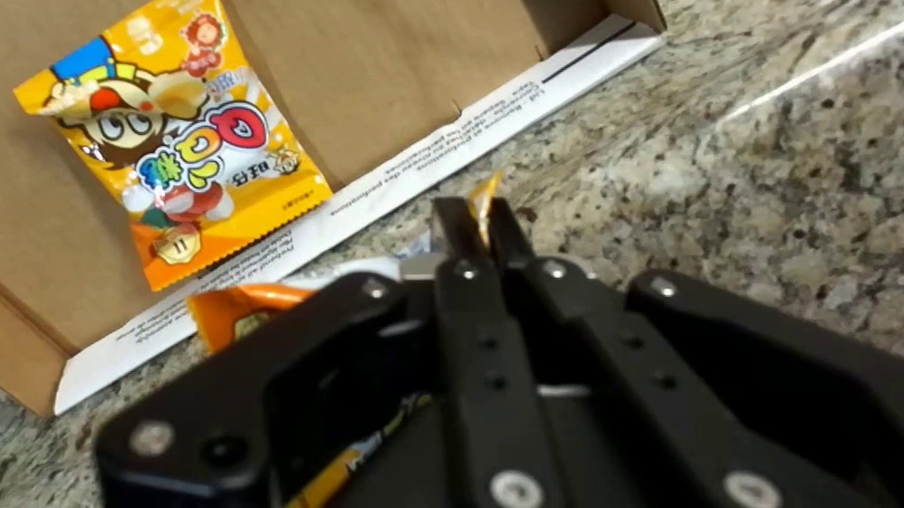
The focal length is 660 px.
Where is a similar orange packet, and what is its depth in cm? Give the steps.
Pixel: (171, 129)
Endpoints: (108, 30), (245, 244)
Size in the image = √((245 - 108)² + (244 - 30)²) = 254 px
Actual size ≈ 11.0 cm
Depth = focal length · actual size / size in the image = 660 · 11.0 / 254 = 28.6 cm
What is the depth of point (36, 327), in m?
0.329
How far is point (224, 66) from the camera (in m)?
0.275
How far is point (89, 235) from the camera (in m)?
0.316
